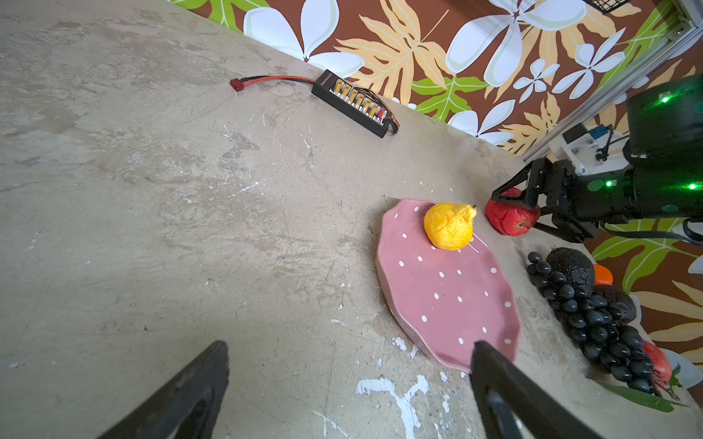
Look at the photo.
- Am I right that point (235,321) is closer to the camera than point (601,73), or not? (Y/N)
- Y
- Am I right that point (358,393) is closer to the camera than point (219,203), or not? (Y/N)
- Y
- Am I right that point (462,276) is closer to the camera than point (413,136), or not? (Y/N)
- Y
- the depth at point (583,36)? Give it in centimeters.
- 53.0 centimetres
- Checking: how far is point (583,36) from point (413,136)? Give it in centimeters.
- 43.9 centimetres
